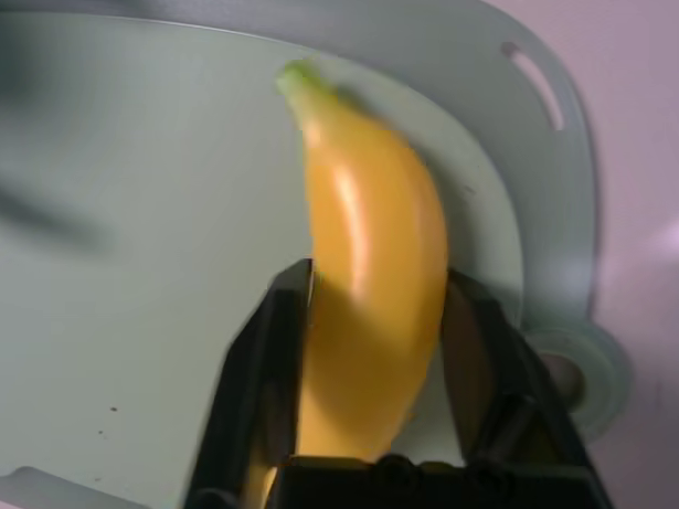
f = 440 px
Estimate depth: the curved yellow banana @ (372,308). Round it. Answer in a sentence. If it isn't there, say "missing".
Answer: The z-distance from the camera to the curved yellow banana @ (372,308) is 11 cm.
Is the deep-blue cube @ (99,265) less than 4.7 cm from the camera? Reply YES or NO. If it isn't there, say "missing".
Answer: missing
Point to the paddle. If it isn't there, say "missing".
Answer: missing
